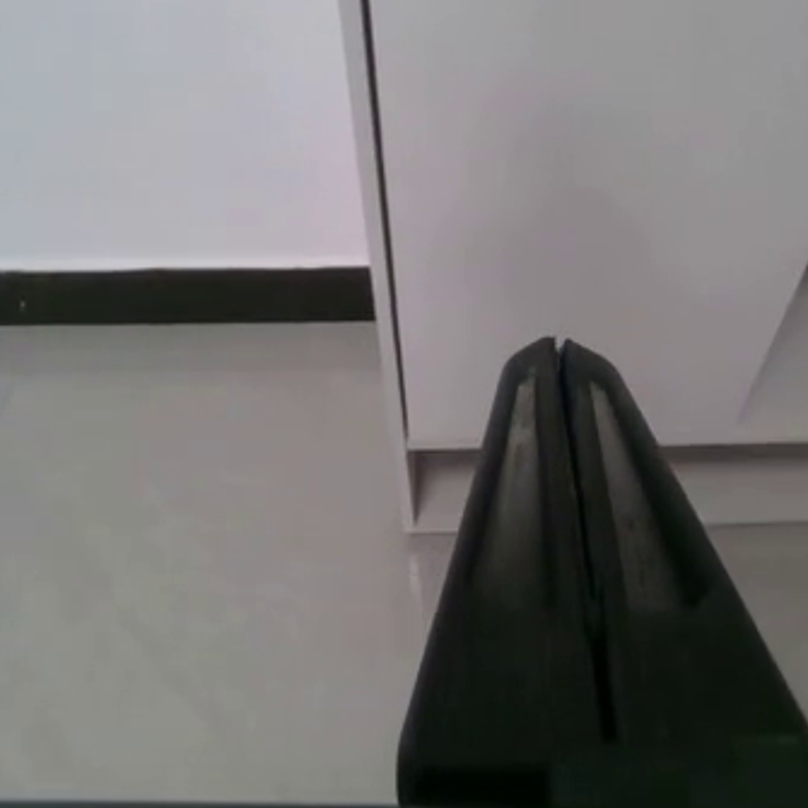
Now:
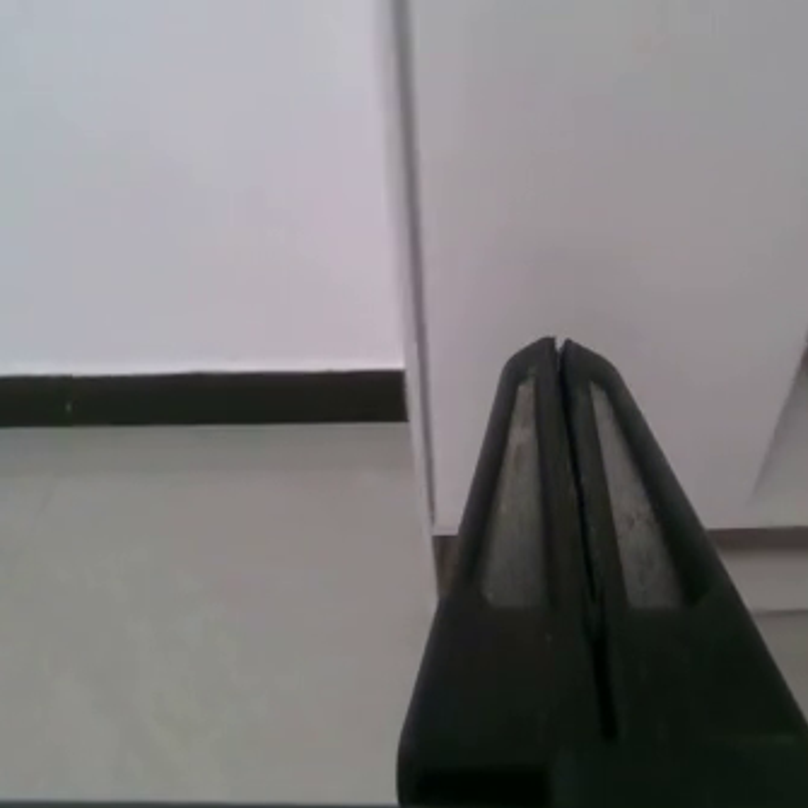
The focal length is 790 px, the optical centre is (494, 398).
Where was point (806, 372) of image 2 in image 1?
[805, 283]
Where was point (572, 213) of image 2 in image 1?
[552, 106]
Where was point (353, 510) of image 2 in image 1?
[324, 416]
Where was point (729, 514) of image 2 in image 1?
[718, 431]
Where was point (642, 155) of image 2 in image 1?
[635, 37]
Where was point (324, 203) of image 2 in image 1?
[282, 83]
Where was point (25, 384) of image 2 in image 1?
out of view
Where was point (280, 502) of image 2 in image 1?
[248, 408]
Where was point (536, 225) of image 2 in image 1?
[511, 120]
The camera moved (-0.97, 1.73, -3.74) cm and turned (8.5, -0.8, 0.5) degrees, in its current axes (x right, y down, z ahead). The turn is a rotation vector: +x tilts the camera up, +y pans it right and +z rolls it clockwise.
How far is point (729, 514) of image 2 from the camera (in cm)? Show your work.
Match in image 1: (718, 431)
Lens distortion: small
With the camera's turn undone = (718, 431) rotated by (-8.5, 0.8, -0.5) degrees = (735, 548)
Disparity in y = 548 - 514 = 34 px
Pixels from centre = 548 - 398 = 150 px
Depth = (focal length * move down - pixels from centre * move ahead) / disparity = (790 * 1.73 - 150 * (-3.74)) / 34 = (1366.7 - (-561)) / 34 = 1927.7 / 34 = 56.7 cm
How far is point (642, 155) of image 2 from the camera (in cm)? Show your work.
Match in image 1: (635, 37)
Lens distortion: small
With the camera's turn undone = (635, 37) rotated by (-8.5, 0.8, -0.5) degrees = (636, 169)
Disparity in y = 169 - 155 = 14 px
Pixels from centre = 169 - 398 = -229 px
Depth = (focal length * move down - pixels from centre * move ahead) / disparity = (790 * 1.73 - (-229) * (-3.74)) / 14 = (1366.7 - 856.46) / 14 = 510.24 / 14 = 36.4 cm
